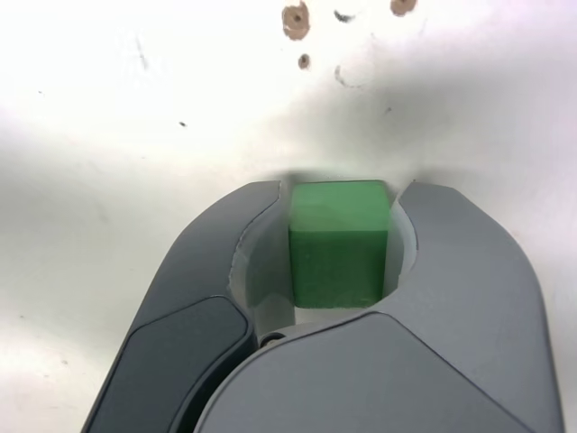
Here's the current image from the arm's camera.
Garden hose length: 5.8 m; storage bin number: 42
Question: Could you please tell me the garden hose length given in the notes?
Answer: 5.8 m

Question: Tell me the depth offset from the green cube at [338, 246] to the spot at [139, 164]. Round it.
Answer: Approx. 5 cm.

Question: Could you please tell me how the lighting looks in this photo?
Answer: Bright, with some washed-out areas

Question: What's the distance from my viewpoint to the spot at [365, 86]? Round it.
Answer: Approx. 14 cm.

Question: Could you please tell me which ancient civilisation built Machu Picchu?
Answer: The Inca

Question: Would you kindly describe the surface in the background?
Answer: A pale, marked surface

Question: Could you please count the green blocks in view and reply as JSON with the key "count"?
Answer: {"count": 1}

